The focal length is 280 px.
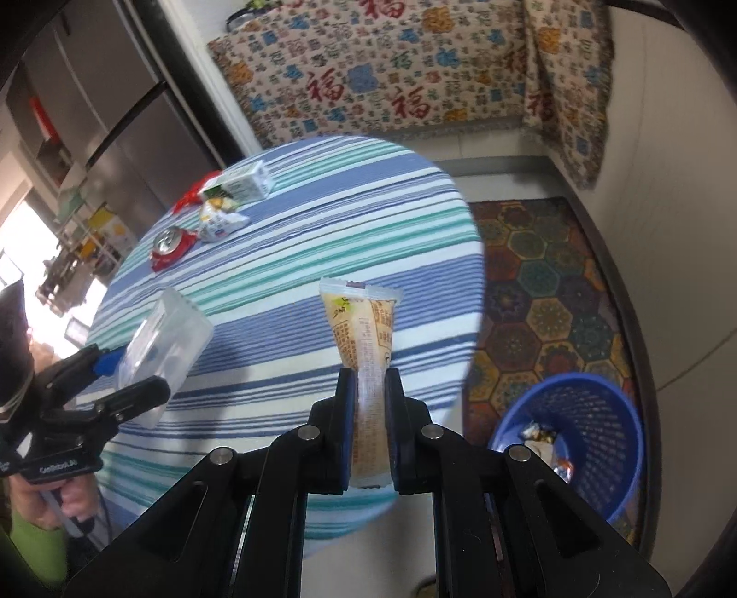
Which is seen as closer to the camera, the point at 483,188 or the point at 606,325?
the point at 606,325

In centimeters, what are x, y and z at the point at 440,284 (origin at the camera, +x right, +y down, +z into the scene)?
(5.8, -1.5, 21.4)

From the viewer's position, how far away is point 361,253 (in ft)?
0.837

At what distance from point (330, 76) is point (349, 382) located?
91.7 cm

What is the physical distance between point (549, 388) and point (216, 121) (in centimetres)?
114.2

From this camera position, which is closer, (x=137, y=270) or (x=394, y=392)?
(x=394, y=392)

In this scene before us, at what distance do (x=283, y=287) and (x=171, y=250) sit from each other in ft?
0.731

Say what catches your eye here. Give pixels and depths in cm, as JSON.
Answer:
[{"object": "patterned rug", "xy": [539, 276], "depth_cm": 68.2}, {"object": "basket", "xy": [594, 414], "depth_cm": 33.3}, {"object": "yellow snack wrapper", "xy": [364, 331], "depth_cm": 11.9}]

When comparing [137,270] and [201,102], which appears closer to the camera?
[137,270]

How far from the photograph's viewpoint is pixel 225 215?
323 millimetres

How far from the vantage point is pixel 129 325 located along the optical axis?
1.027 feet

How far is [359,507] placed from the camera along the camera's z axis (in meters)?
0.141

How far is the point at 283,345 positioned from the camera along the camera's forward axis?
0.723 feet

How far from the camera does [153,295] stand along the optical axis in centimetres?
32.9

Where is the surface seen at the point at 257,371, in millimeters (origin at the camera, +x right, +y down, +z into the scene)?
(-88, 55, 213)

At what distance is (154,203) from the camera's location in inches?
41.00

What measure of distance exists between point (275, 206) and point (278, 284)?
148 mm

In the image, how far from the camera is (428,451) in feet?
0.237
